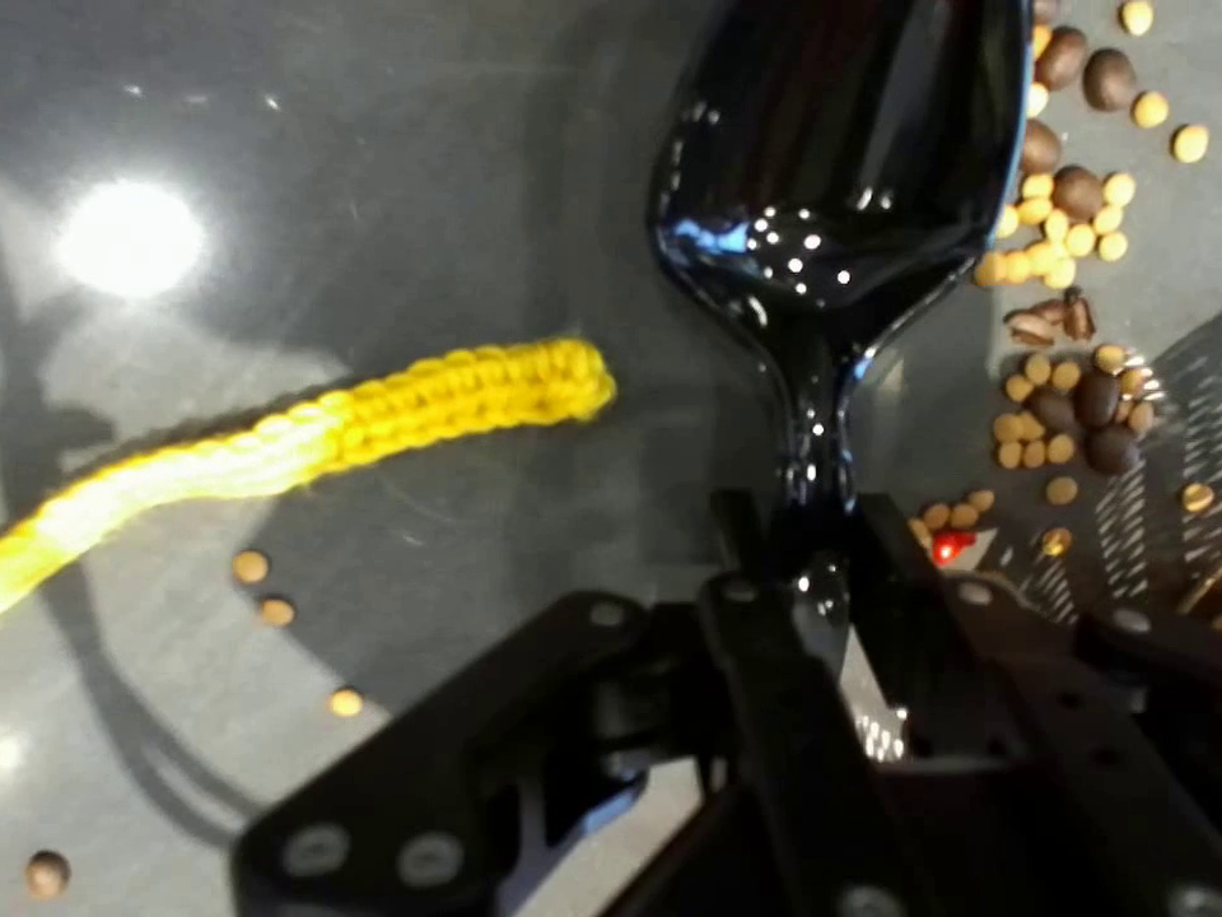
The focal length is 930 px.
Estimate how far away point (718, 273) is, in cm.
14.9
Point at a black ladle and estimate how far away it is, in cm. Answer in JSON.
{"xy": [829, 164], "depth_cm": 14.1}
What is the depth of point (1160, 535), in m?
0.192
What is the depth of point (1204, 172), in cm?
16.9
